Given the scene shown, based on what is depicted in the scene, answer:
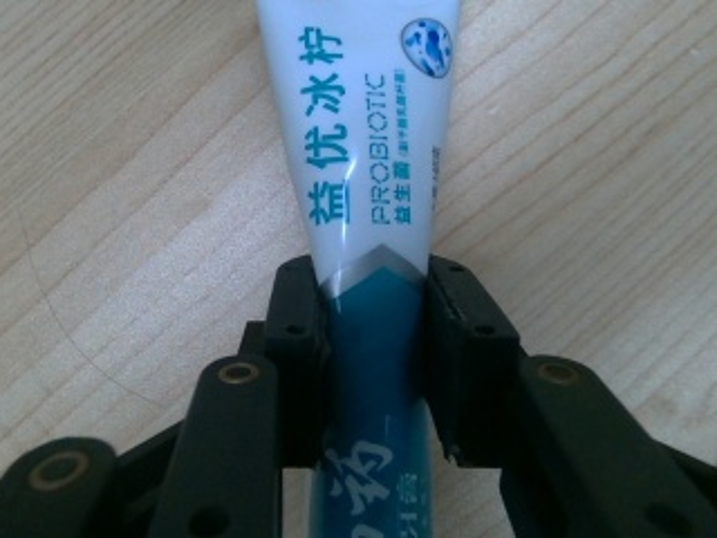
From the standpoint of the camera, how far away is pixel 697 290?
0.12m

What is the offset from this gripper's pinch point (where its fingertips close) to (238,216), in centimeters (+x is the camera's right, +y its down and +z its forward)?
(-2.9, -2.0, 0.0)

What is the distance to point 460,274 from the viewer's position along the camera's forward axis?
0.09 meters

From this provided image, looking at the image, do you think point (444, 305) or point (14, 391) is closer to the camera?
point (444, 305)

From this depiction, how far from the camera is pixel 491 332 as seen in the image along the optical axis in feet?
0.24

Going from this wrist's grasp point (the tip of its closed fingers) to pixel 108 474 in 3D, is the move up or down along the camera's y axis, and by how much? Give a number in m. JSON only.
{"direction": "down", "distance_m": 0.016}

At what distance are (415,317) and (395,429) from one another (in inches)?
0.75

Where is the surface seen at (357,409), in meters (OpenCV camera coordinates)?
(0.000, 0.023, 0.080)

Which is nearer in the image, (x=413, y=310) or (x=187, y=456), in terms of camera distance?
(x=187, y=456)

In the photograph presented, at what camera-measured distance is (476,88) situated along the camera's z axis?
0.11 metres

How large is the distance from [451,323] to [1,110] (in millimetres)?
118

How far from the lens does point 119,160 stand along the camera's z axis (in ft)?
0.37

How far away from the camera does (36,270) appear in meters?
0.12

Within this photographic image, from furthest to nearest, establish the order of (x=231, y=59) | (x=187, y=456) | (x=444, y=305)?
(x=231, y=59) → (x=444, y=305) → (x=187, y=456)

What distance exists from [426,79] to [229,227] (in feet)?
0.18

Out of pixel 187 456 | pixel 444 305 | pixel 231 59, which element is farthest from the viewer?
pixel 231 59

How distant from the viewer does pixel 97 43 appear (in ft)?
0.37

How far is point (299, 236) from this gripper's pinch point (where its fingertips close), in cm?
2.1

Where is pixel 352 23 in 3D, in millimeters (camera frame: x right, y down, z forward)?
(-1, -43, 86)

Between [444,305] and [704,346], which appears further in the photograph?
[704,346]

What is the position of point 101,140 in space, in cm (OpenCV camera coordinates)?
(-6.2, -3.1, 11.3)

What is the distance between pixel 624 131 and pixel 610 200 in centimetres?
1.6

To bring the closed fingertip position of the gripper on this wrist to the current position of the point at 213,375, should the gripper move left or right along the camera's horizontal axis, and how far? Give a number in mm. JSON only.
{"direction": "left", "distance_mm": 21}

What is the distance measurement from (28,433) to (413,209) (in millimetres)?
112

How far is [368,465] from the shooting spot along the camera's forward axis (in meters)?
0.08

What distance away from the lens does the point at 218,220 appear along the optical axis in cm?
11.4
